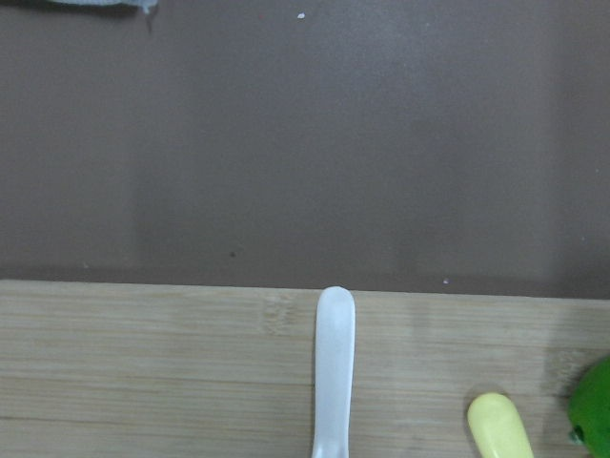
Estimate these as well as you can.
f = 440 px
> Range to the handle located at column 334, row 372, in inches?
7 in
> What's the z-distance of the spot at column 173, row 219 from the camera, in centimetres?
22 cm
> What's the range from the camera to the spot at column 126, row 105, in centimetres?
22 cm
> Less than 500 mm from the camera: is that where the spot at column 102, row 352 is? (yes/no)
yes
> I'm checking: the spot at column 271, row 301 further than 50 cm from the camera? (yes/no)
no
